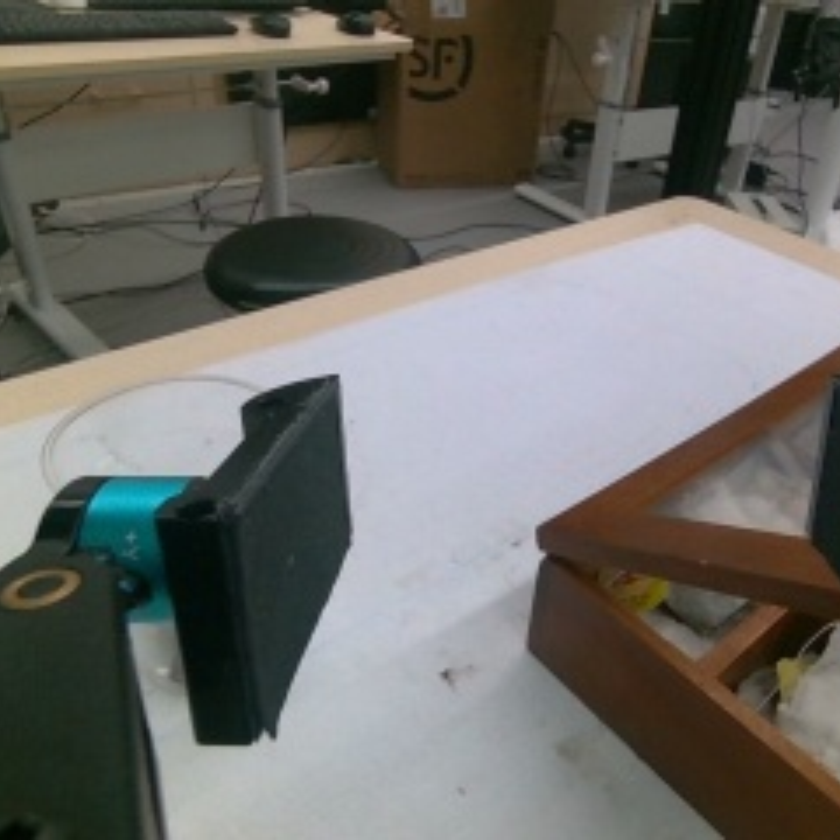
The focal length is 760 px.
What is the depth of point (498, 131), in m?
2.667
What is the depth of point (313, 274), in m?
1.048
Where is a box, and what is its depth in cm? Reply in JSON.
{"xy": [460, 96], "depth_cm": 253.7}
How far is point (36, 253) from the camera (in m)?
1.559
